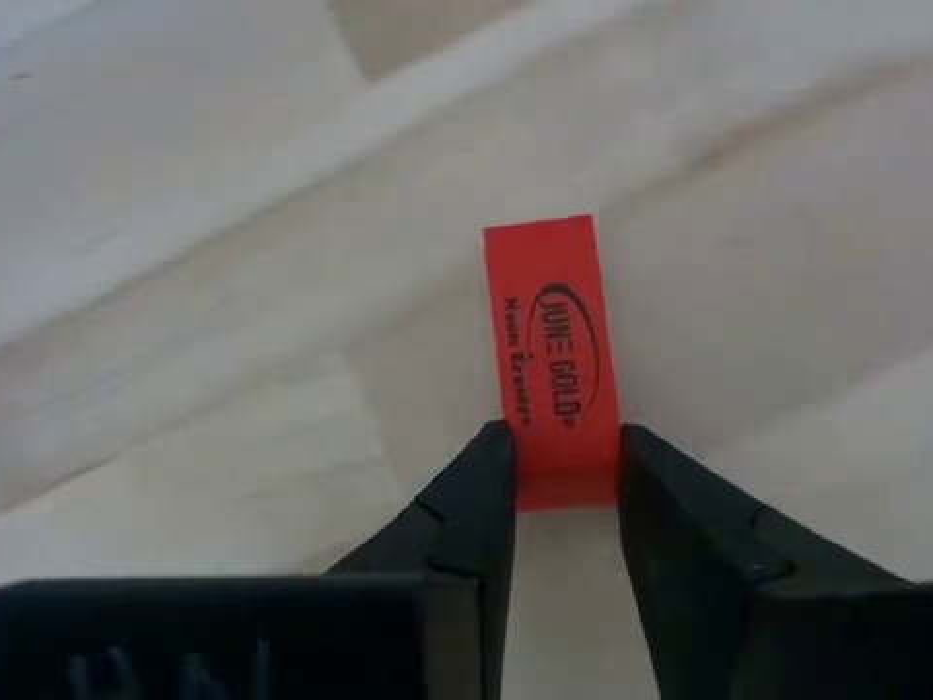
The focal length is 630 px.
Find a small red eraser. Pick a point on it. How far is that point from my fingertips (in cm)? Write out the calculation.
Where the fingertips would meet: at (569, 466), depth ≈ 11.0 cm
Small red eraser: at (551, 327), depth ≈ 10.4 cm
Ahead = object depth − fingertip depth = 10.4 − 11.0 = -0.6 cm
Right of the fingertips ≈ -0.3 cm
Down from the fingertips ≈ -2.4 cm
Total distance = √(ahead² + right² + down²) = √((-0.6)² + (-0.3)² + (-2.4)²) = 2.5 cm
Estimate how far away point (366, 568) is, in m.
0.06
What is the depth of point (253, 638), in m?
0.04
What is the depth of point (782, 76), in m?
0.11
